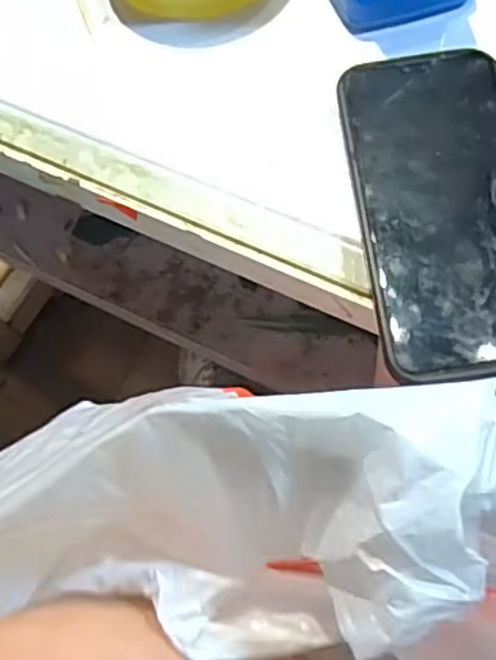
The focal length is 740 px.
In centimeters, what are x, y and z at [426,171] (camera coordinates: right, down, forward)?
(7.8, -7.0, 31.6)

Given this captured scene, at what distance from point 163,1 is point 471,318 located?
233mm

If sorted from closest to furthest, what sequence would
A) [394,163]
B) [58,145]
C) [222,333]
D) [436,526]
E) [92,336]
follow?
1. [436,526]
2. [394,163]
3. [58,145]
4. [222,333]
5. [92,336]

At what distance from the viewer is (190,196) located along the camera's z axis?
0.343 metres

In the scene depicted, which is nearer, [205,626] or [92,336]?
[205,626]

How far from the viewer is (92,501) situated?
24.3 cm

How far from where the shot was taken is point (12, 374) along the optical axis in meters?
1.163

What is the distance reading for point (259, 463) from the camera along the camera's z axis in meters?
0.219

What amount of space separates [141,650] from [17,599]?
65mm

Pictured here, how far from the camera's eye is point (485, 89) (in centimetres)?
33.0

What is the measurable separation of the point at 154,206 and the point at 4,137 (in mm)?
88

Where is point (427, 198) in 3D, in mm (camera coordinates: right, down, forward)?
(77, -57, 312)

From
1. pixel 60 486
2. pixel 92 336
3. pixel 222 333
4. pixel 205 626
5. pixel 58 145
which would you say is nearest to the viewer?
pixel 60 486

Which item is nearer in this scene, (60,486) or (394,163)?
(60,486)

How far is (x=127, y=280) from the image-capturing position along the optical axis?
1.713ft

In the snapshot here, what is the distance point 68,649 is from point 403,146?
23.6cm

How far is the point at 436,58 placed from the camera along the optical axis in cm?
34.4

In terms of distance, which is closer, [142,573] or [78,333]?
[142,573]

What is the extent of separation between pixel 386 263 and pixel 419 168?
4.8 cm

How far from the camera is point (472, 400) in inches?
8.18

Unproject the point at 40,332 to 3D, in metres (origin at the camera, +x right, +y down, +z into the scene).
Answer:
(-0.316, 0.003, 1.160)

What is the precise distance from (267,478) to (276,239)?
13.7 centimetres

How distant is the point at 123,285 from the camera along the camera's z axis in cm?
52.2
